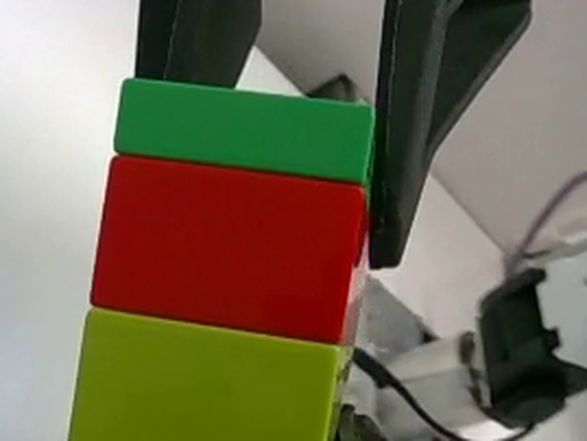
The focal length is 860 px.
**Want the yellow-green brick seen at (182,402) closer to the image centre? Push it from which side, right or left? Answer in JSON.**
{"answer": "left"}

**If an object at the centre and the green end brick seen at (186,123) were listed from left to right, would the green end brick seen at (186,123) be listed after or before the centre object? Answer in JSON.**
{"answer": "before"}

